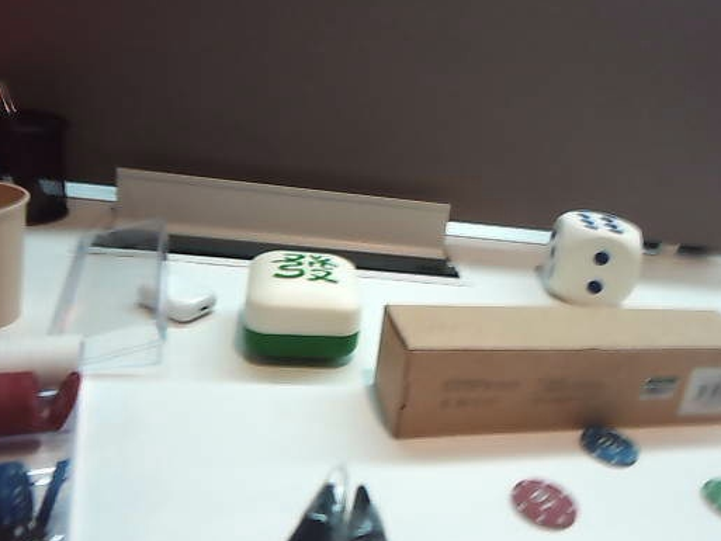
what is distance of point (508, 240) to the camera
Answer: about 81.2 centimeters
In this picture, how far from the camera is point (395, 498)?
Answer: about 36.8 centimeters
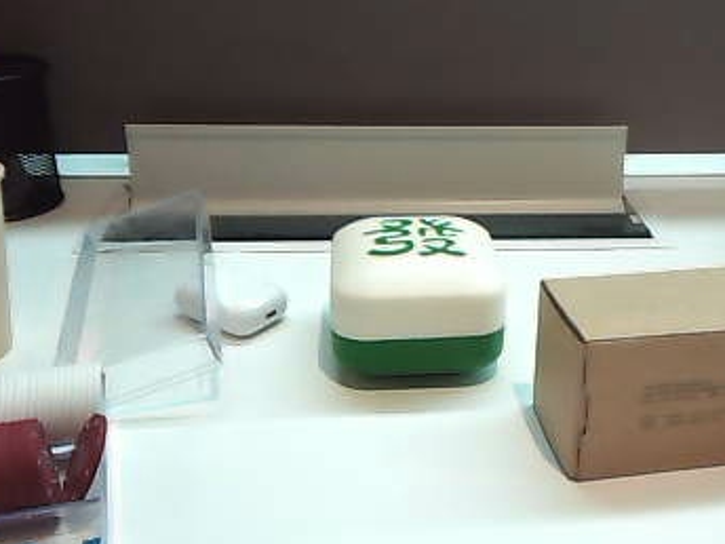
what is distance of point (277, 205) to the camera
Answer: about 72.0 centimeters
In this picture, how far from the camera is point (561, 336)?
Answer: about 39.6 centimeters
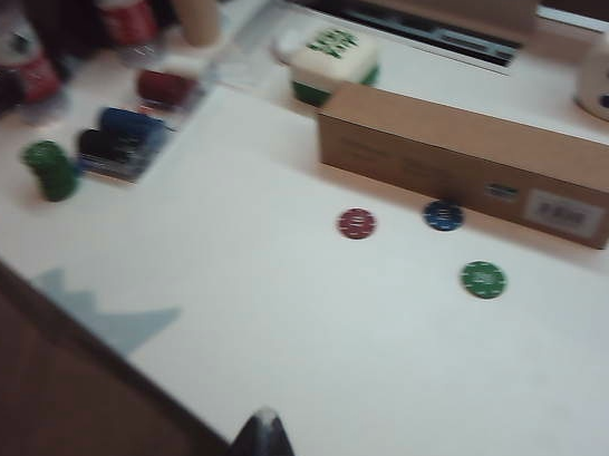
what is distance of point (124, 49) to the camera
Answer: about 69.6 centimeters
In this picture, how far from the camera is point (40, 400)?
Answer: about 115.3 centimeters
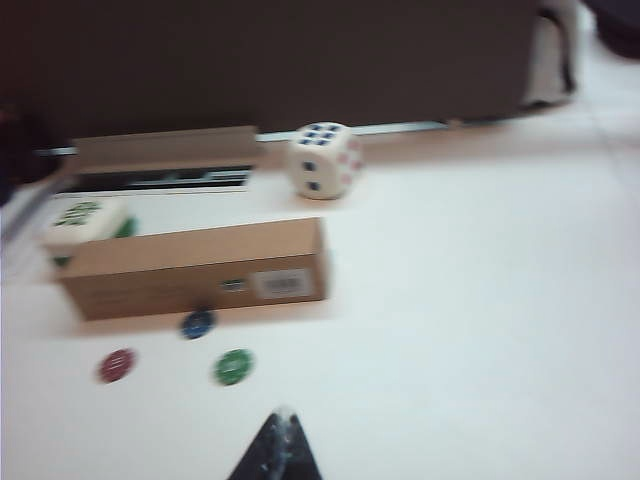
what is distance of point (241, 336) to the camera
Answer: about 47.5 centimeters
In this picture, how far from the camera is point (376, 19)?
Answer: about 63.3 centimeters
